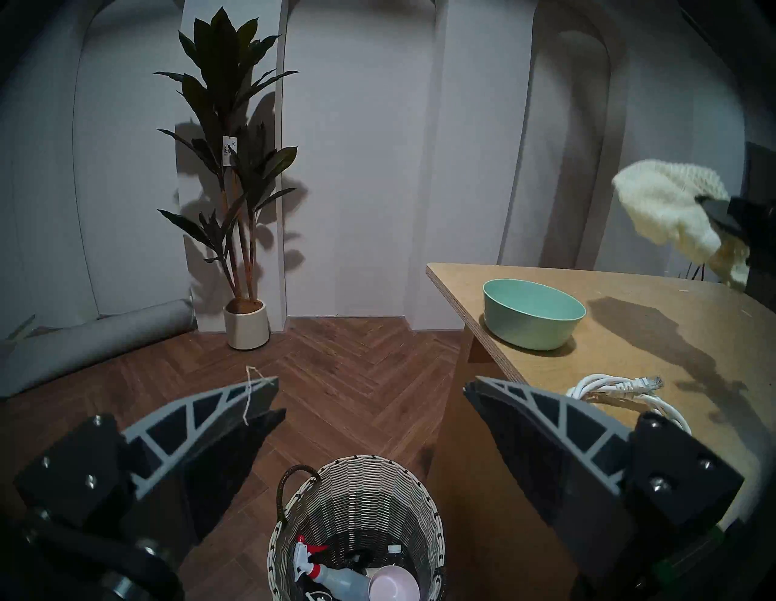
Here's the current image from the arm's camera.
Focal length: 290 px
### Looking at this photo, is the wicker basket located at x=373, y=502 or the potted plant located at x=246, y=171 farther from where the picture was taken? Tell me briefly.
The potted plant, by depth.

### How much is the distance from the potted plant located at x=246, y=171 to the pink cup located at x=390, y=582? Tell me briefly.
Straight line: 152.2 cm.

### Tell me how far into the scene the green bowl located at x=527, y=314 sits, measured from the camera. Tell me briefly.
29.0 cm or so.

